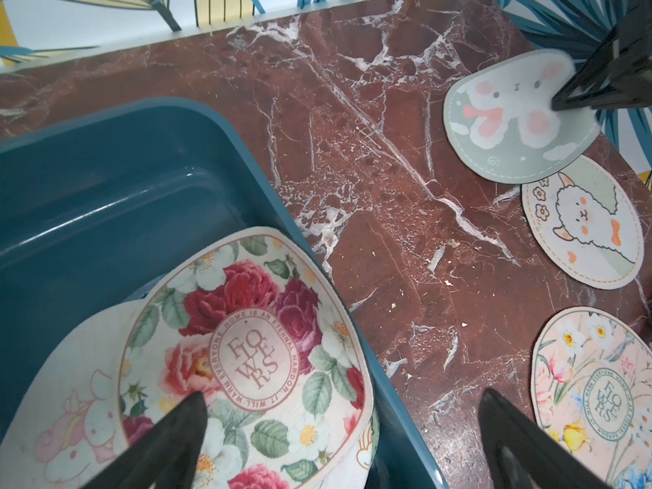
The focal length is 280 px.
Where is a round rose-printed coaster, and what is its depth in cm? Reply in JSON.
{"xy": [247, 353], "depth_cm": 19.5}
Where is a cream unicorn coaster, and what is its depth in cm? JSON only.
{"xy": [69, 404], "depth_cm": 17.2}
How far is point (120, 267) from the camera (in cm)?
22.5
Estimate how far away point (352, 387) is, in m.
0.19
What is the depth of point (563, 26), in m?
0.45
